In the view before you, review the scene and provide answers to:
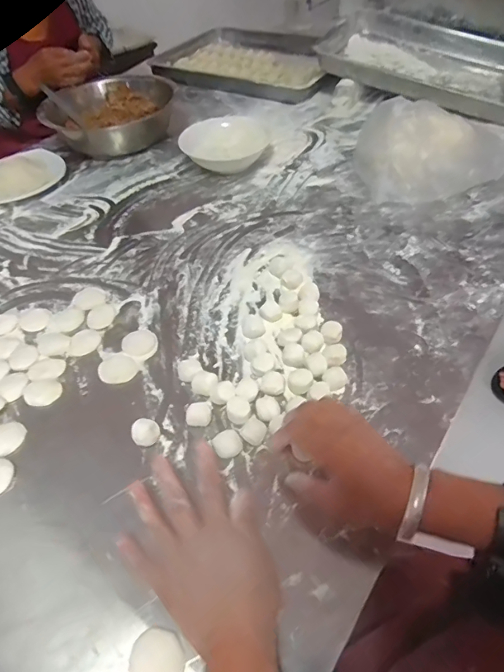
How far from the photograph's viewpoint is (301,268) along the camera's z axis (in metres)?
0.594

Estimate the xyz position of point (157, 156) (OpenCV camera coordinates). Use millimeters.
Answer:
(-194, -367, 856)

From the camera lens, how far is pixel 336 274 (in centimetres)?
59.4

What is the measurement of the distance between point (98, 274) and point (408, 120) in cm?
55.9

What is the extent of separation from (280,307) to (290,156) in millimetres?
418

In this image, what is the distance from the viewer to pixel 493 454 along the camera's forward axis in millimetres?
1007

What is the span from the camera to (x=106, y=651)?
0.332m

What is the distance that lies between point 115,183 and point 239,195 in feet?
0.798

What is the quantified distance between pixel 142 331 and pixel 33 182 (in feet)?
1.443

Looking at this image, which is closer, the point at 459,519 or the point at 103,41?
the point at 459,519

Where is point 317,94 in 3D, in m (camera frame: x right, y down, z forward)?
(0.152, -0.564, 0.977)

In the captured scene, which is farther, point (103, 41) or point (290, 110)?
point (103, 41)

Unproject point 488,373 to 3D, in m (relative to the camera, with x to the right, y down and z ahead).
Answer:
(0.622, 0.098, 1.101)

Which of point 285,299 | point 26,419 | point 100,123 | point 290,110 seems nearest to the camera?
point 26,419

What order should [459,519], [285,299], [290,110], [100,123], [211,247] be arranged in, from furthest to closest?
[290,110]
[100,123]
[211,247]
[285,299]
[459,519]

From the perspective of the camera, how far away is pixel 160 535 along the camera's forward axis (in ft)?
1.159

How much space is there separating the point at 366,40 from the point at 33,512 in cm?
120.6

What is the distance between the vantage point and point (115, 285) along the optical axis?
607 mm

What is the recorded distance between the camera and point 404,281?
576 mm

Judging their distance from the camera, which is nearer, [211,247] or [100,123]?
[211,247]

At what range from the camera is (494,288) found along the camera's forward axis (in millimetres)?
557

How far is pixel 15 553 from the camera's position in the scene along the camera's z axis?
0.380 metres

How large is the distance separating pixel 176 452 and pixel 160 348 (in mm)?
145
